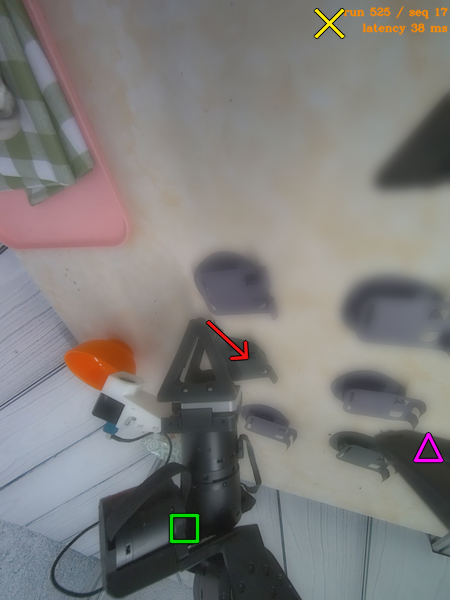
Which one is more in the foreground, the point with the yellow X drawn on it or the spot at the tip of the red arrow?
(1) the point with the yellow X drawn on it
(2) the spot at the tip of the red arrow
1
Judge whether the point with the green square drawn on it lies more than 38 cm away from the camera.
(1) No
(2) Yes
1
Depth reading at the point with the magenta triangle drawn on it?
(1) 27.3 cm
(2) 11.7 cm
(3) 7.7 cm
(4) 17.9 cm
3
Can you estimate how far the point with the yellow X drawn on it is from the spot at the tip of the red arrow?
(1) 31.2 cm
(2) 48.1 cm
1
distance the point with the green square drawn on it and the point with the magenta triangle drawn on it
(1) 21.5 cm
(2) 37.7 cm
1
